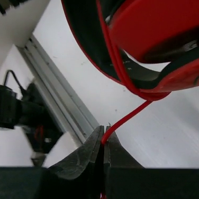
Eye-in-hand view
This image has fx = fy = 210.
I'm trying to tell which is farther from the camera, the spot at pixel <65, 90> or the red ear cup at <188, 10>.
the spot at pixel <65, 90>

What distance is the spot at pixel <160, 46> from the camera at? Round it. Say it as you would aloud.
ten centimetres

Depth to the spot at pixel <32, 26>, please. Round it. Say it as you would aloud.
sixty-seven centimetres

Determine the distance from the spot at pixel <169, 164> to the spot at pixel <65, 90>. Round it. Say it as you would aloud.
twenty-nine centimetres

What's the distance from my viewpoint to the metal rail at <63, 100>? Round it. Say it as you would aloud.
forty-nine centimetres

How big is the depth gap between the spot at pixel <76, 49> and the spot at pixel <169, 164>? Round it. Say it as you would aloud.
nineteen centimetres

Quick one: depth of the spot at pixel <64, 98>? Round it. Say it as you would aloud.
forty-nine centimetres

